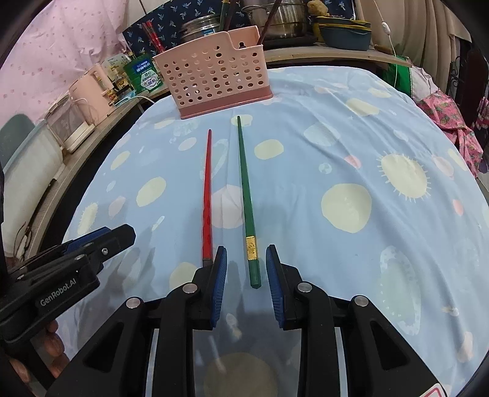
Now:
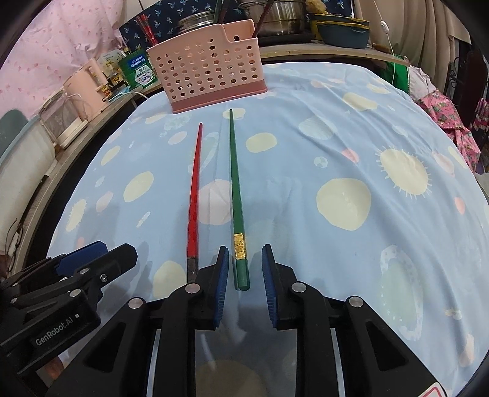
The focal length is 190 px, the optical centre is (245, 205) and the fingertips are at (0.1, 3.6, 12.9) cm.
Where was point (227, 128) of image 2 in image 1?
[235, 135]
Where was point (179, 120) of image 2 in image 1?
[188, 126]
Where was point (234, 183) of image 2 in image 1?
[245, 189]
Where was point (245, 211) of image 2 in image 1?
[255, 215]
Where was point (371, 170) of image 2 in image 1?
[372, 175]
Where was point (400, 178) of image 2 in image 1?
[400, 183]
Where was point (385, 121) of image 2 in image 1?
[386, 126]
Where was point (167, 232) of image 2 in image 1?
[181, 235]
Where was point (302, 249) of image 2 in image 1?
[306, 250]
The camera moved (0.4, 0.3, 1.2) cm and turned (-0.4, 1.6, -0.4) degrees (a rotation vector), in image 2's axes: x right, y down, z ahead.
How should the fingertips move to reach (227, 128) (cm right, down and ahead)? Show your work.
In image 1: (235, 135)
Lens distortion: small
With the camera's turn undone = (235, 135) rotated by (0.4, -1.6, 0.4) degrees = (230, 133)
Parallax in y = 133 − 128 = 5 px, too small to triangulate
Estimated depth ≈ 22.8 cm
Right of the camera ≈ -2.4 cm
Down from the camera ≈ -9.8 cm
From the fingertips = (right, down, depth) − fingertips = (-2.4, -9.8, 22.8) − (0.1, 3.6, 12.9) = (-2.5, -13.4, 9.9) cm
Would the fingertips close on that exact spot? no
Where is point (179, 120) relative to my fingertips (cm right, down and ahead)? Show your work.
In image 1: (188, 126)
Lens distortion: too large to triangulate
Estimated depth ≈ 27.8 cm
Right of the camera ≈ -10.9 cm
Down from the camera ≈ -14.1 cm
From the fingertips = (right, down, depth) − fingertips = (-10.9, -14.1, 27.8) − (0.1, 3.6, 12.9) = (-11.0, -17.7, 14.9) cm
Would the fingertips close on that exact spot? no
